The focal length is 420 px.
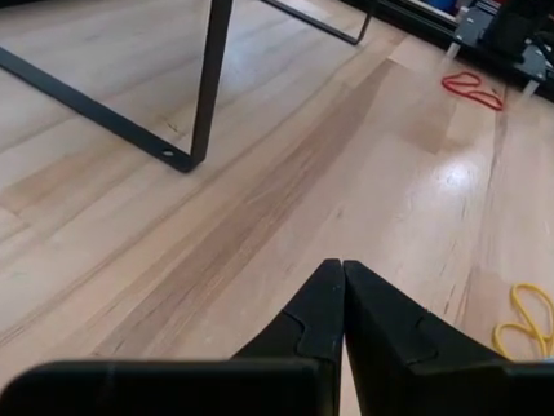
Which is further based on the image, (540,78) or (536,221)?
(540,78)

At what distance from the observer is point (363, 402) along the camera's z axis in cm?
8.4

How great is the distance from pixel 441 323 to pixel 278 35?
1.347ft

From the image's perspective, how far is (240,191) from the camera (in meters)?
0.249

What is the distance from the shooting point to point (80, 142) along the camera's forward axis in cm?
24.6

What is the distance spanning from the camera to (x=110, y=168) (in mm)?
237

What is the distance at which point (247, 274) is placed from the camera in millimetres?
208

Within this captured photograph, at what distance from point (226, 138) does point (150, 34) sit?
0.147 meters

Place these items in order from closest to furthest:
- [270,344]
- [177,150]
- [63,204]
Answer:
[270,344] → [63,204] → [177,150]

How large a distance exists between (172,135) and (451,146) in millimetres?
233

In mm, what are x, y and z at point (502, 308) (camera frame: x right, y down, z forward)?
(131, 58, 233)

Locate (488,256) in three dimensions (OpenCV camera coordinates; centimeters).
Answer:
(13.8, 3.2, 26.3)

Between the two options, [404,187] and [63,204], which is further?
[404,187]

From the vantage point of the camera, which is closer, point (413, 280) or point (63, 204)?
point (63, 204)

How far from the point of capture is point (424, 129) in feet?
1.188

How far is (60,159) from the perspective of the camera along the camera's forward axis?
23.3cm

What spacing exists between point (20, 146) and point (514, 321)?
290 mm

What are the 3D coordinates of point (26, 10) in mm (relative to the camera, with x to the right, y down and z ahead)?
(-194, -153, 336)

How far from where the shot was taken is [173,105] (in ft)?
0.966

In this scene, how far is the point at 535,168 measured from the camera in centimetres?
36.5

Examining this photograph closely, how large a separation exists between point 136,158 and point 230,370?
9.07 inches

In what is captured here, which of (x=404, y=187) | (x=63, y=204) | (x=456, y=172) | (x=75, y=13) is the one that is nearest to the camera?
(x=63, y=204)

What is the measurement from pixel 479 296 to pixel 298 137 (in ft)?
0.526
